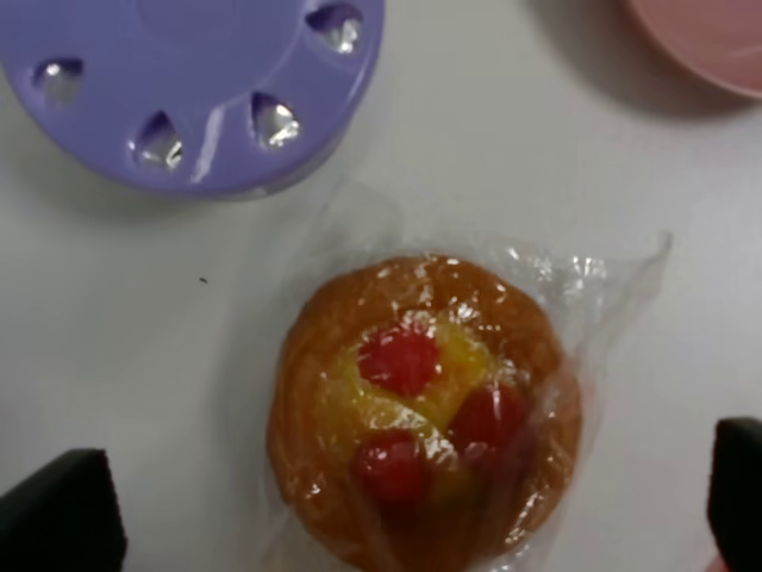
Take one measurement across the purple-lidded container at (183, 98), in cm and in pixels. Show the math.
Actual size ~ 6.4 cm
Edge pixels: (19, 98), (361, 98)
Apparent size = 361 - 19 = 342 px
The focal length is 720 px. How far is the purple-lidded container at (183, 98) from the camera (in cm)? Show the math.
Depth = focal length * actual size / apparent size = 720 * 6.4 / 342 = 13.5 cm
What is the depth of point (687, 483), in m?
0.188
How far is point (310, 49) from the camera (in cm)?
14.1
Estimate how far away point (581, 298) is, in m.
0.189
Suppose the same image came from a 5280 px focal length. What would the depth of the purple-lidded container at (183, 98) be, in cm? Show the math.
Depth = focal length * actual size / apparent size = 5280 * 6.4 / 342 = 98.8 cm
